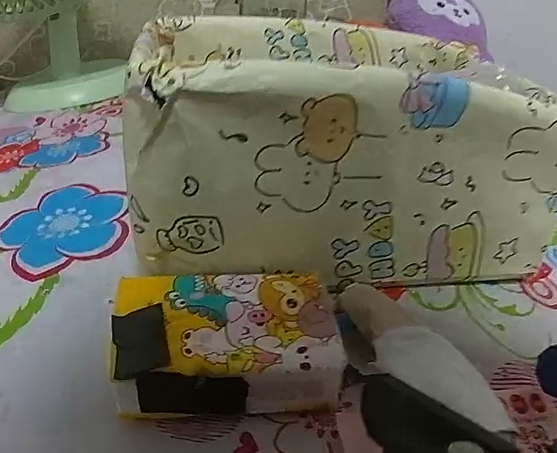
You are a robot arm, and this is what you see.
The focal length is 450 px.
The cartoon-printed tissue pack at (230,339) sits 0.137 meters from the camera.
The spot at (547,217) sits 0.192 meters from the camera.
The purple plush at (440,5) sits 0.517 meters from the camera.
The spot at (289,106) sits 0.136 meters from the camera.
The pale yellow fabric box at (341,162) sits 0.153 meters from the camera.
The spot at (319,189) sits 0.158 meters from the camera.
